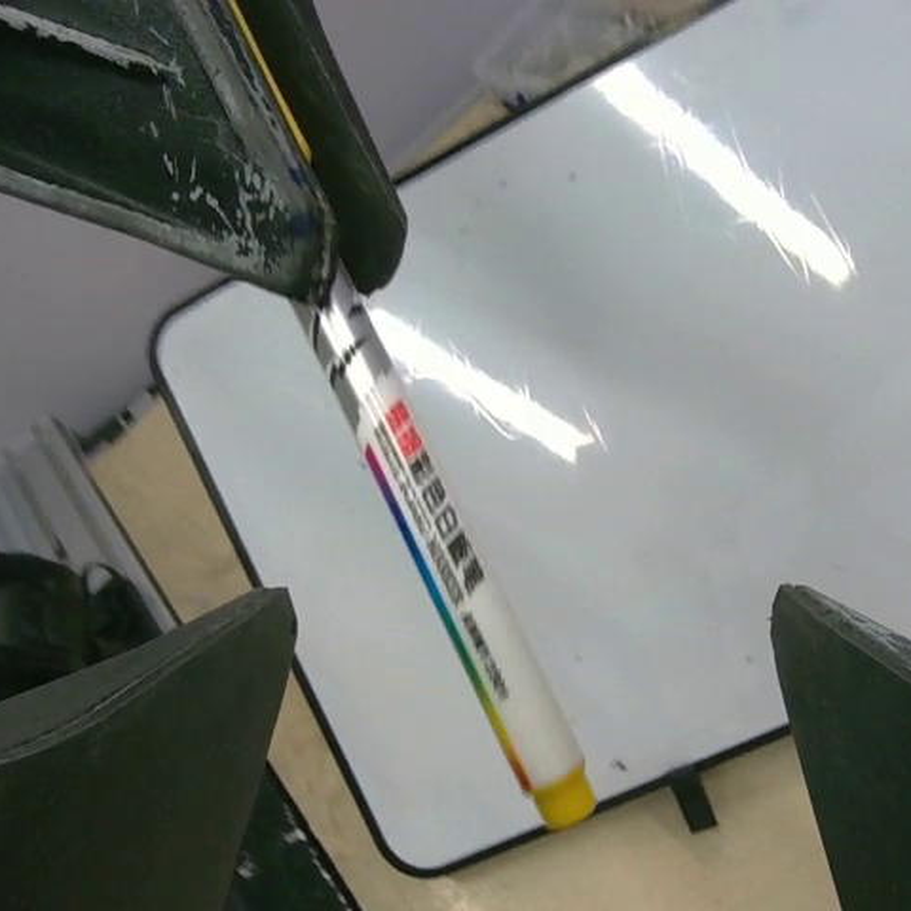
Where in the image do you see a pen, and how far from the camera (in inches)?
448,570, 5 inches
